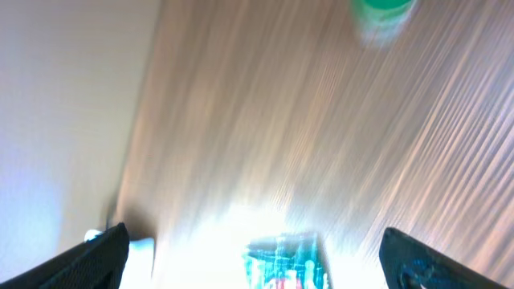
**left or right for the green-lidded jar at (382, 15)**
The green-lidded jar at (382, 15)? right.

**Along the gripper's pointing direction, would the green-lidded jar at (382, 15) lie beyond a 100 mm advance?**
Yes

